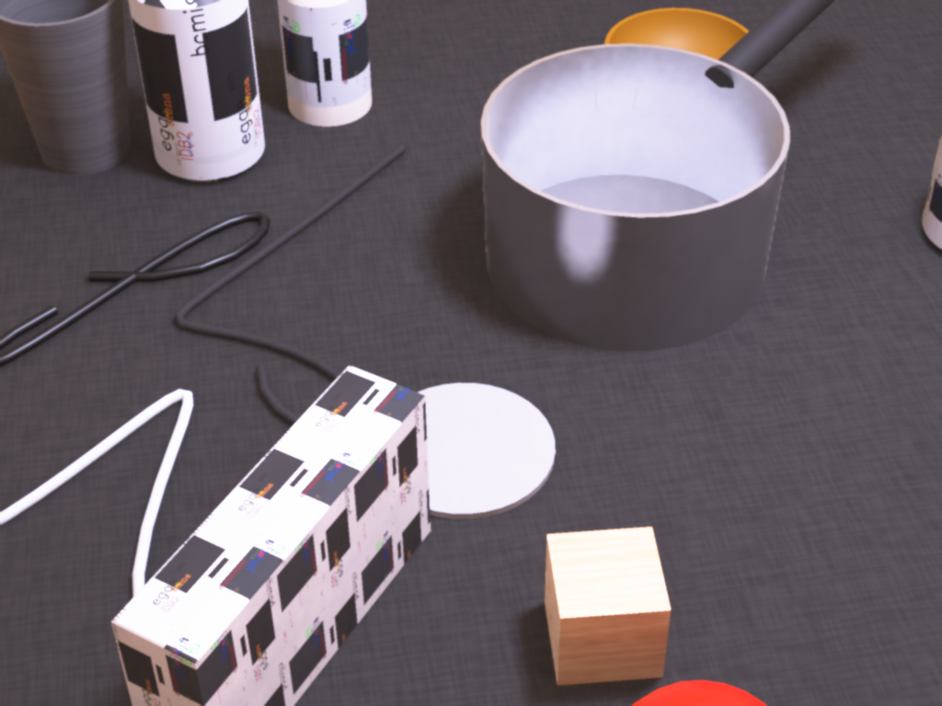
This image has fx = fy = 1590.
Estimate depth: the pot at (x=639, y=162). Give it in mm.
roughly 990 millimeters

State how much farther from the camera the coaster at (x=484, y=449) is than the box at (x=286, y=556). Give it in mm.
roughly 169 millimeters

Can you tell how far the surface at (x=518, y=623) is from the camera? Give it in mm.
roughly 740 millimeters

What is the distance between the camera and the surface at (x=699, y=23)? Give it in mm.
roughly 1095 millimeters

